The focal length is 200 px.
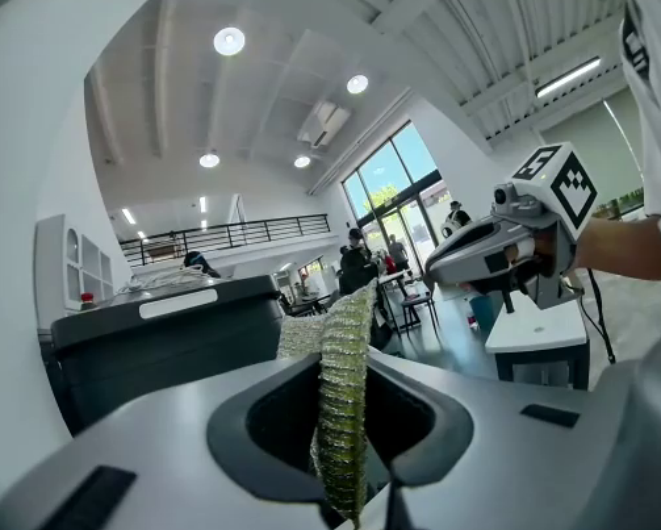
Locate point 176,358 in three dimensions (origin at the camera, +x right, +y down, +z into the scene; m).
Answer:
(-0.260, 0.159, 0.273)

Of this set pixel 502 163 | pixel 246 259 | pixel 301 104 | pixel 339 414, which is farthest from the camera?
pixel 246 259

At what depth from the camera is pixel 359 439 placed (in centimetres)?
7.8

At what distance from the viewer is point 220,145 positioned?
443.9 centimetres

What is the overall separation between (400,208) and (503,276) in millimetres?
5597

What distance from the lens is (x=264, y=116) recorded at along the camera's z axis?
402.7cm

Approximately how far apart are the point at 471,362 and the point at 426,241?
417.1 cm

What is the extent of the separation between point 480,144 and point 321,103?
3.585 meters

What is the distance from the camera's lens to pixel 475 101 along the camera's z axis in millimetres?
1718

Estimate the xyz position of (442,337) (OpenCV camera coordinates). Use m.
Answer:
(1.151, 0.765, 1.825)

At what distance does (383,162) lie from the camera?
206.38 inches

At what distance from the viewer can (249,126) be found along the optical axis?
4249mm

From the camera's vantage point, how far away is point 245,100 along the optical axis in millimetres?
3500

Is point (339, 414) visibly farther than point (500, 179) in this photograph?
No

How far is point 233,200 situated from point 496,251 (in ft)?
20.973

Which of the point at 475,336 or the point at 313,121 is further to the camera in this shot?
the point at 313,121

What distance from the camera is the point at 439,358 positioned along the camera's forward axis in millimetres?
1497

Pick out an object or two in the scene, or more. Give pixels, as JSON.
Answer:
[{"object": "flat green mesh scrubber", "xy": [344, 392]}]
